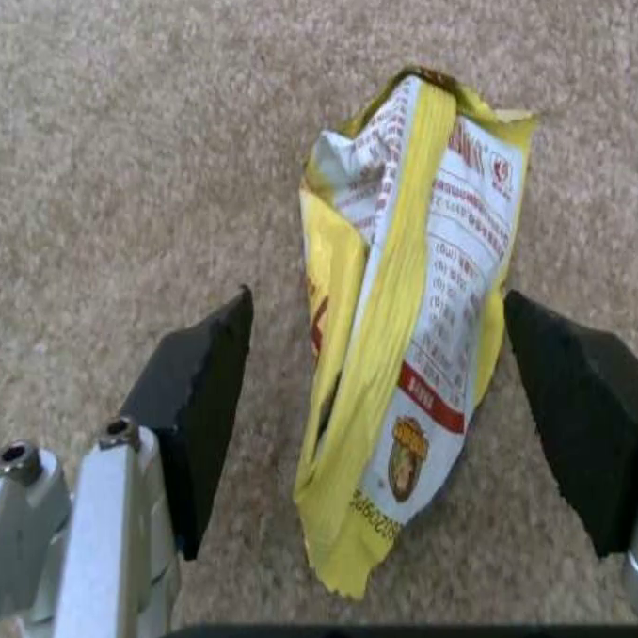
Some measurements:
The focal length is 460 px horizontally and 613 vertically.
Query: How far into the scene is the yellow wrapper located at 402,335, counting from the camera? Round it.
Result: The camera is 10 cm from the yellow wrapper located at 402,335.
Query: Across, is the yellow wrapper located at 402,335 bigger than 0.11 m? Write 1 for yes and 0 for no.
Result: 0
